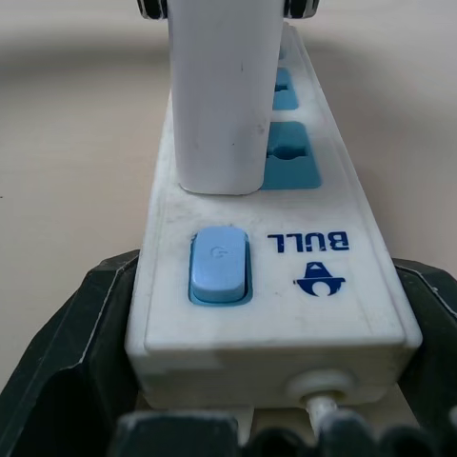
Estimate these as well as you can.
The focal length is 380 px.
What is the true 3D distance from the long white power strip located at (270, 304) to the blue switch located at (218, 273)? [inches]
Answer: 0.4 inches
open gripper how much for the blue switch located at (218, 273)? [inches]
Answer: 0.4 inches
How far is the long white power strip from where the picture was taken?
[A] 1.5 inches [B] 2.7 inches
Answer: [B]
